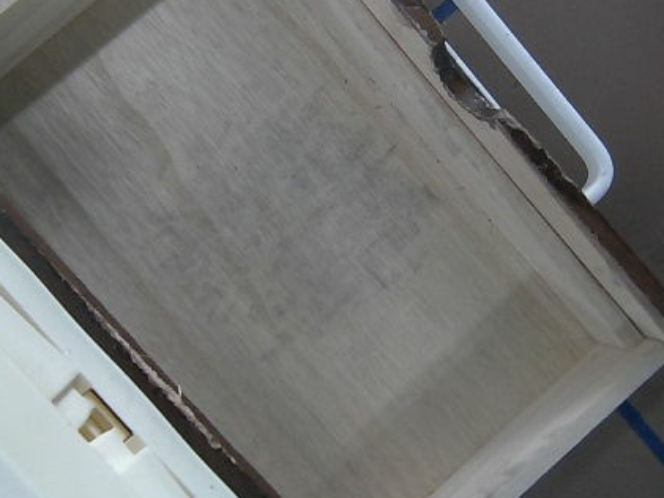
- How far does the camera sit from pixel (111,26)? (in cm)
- Its depth is about 36.3 centimetres.
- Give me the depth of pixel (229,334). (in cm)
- It's 36.6 centimetres away.
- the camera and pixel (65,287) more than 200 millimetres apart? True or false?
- true
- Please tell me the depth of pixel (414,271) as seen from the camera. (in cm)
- Depth: 37.4 centimetres.
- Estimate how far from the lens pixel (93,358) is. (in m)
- The depth is 0.268 metres.
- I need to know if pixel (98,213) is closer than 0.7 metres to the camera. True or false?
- true
